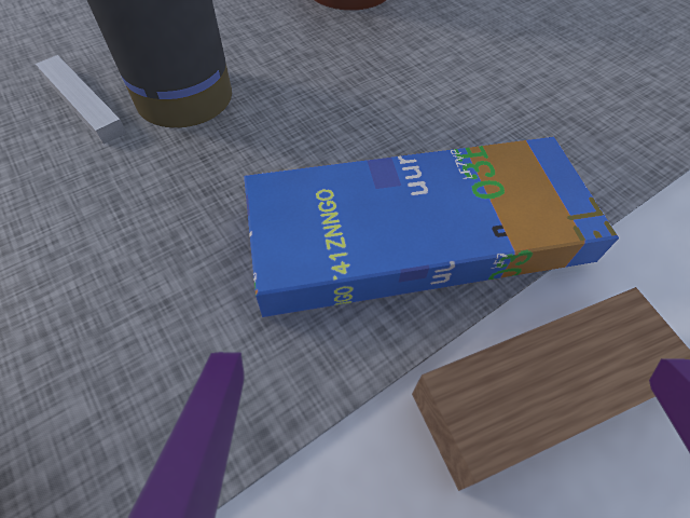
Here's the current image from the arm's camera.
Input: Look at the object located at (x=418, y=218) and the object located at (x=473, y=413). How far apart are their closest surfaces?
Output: approx. 18 millimetres
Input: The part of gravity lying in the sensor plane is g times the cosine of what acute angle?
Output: approx. 57°
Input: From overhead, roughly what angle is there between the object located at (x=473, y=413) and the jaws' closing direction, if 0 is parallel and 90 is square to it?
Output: approx. 23°
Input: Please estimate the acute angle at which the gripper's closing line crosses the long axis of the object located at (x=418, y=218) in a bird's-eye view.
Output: approx. 12°
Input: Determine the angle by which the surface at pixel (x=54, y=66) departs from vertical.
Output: approx. 90°
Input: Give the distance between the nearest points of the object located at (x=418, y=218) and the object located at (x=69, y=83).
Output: approx. 70 millimetres
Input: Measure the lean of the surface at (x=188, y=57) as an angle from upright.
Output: approx. 0°
